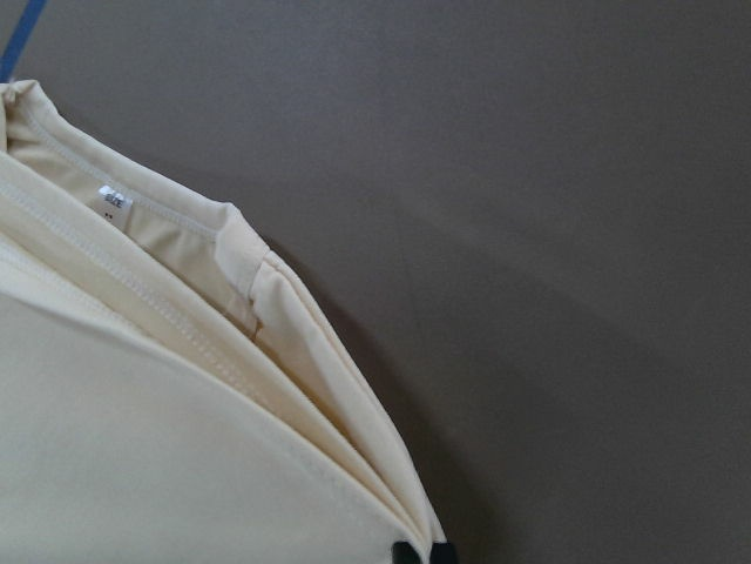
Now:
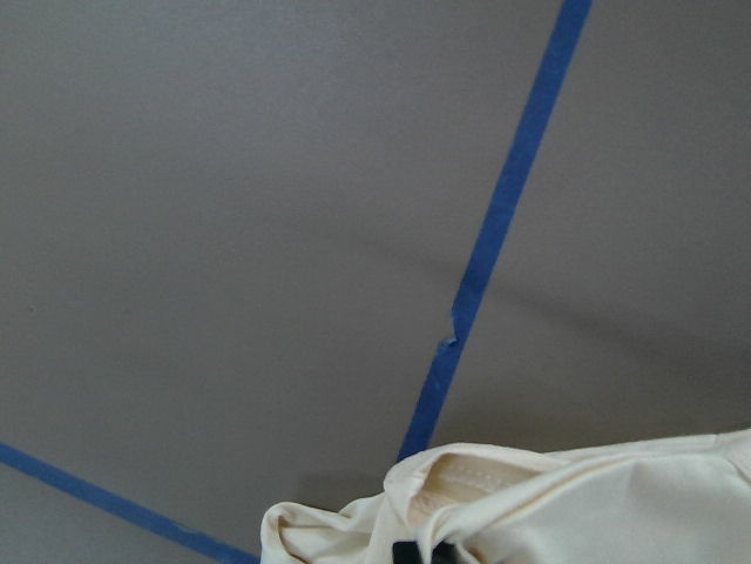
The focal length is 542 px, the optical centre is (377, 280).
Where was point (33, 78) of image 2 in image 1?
out of view
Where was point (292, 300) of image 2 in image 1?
out of view
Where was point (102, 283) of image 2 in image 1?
out of view
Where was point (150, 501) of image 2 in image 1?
out of view
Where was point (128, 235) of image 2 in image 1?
out of view
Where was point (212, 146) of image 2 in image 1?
out of view
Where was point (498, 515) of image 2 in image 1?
out of view
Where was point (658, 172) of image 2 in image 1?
out of view
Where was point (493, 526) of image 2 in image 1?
out of view
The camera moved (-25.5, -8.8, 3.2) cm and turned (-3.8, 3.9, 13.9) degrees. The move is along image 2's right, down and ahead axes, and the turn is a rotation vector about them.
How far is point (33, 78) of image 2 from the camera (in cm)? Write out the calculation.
Same point in image 1: out of view, so can't triangulate
Depth ~ 23.9 cm
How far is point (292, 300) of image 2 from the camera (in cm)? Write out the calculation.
Same point in image 1: out of view, so can't triangulate
Depth ~ 22.6 cm
